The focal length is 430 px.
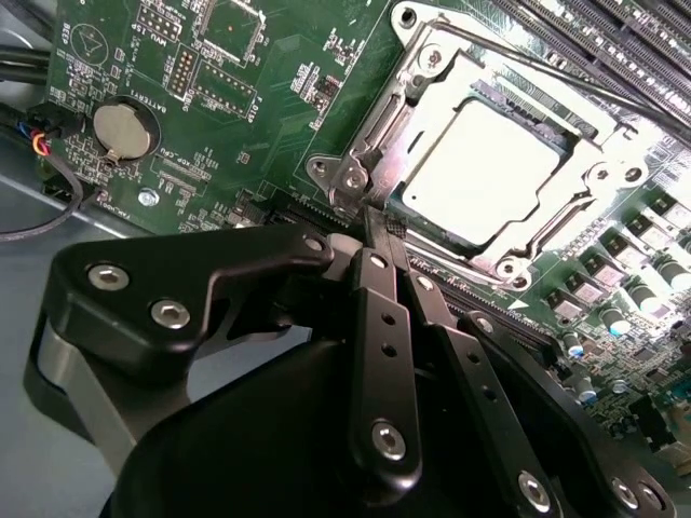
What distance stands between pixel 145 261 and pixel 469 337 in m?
0.074

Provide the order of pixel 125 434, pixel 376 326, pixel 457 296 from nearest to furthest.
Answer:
pixel 125 434 < pixel 376 326 < pixel 457 296

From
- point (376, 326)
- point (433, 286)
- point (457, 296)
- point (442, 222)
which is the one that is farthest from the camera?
point (457, 296)

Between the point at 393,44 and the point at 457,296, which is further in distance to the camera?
the point at 457,296

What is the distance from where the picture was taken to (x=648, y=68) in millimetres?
127

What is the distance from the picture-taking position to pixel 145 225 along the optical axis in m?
0.176

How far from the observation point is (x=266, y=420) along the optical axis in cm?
6.7

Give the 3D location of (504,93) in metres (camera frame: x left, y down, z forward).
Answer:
(-0.050, -0.051, 0.133)

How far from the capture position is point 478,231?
156 millimetres

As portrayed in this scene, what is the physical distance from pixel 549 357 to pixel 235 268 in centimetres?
15.4

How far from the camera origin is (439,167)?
14.4 cm

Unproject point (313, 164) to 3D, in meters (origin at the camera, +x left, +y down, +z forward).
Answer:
(0.011, -0.034, 0.156)

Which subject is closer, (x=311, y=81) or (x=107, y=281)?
(x=107, y=281)

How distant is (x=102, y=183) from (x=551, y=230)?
174 millimetres

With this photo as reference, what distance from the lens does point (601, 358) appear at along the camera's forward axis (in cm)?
19.6

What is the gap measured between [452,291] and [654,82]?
0.098 metres

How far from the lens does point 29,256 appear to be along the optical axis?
0.144 metres

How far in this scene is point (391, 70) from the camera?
0.444ft

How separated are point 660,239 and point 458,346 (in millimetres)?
108

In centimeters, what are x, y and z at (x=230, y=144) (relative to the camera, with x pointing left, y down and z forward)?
(4.1, -4.1, 15.4)

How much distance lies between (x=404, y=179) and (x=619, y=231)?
0.281 ft

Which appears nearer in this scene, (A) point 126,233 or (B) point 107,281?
(B) point 107,281

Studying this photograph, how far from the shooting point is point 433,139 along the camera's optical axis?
5.48 inches
